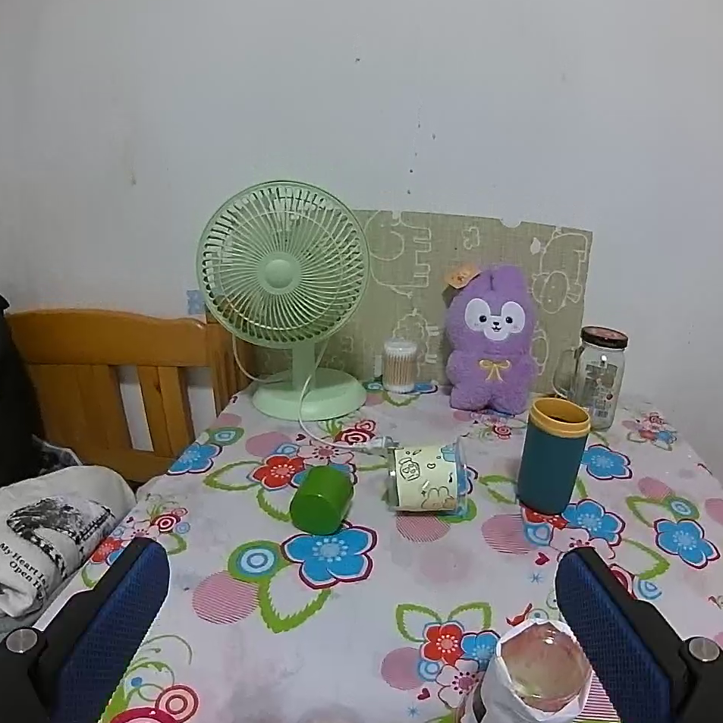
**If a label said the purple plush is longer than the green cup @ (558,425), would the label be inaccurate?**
no

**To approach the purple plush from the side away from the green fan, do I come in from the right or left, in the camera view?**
right

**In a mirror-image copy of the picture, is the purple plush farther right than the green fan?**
no

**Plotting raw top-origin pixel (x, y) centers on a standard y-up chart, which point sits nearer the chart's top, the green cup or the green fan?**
the green cup

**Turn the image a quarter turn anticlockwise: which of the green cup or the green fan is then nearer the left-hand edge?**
the green fan

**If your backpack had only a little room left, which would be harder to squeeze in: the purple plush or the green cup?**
the purple plush

